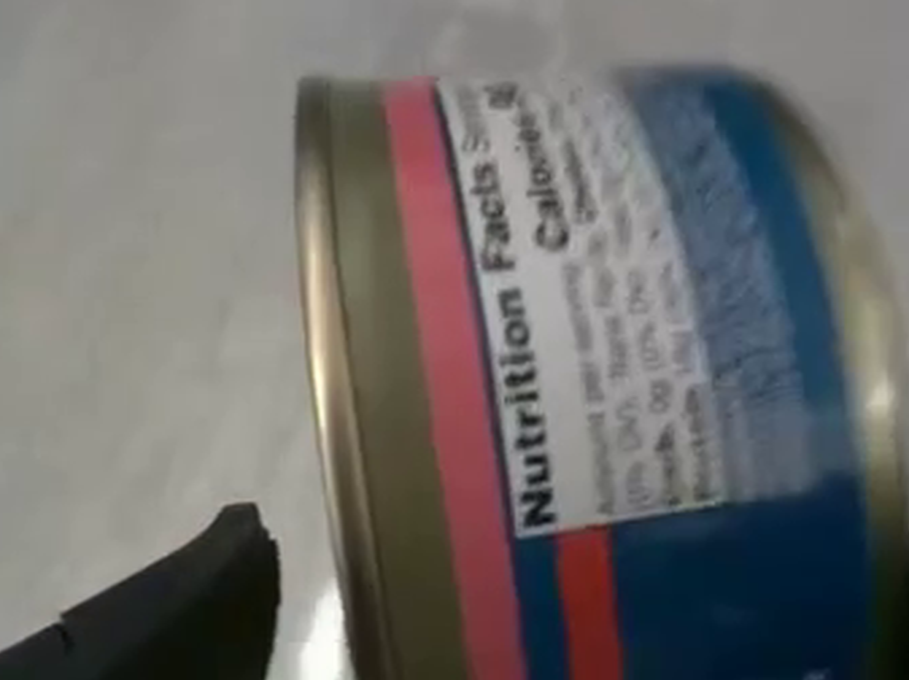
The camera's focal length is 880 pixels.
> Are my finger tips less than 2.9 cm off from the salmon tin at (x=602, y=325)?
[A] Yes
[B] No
B
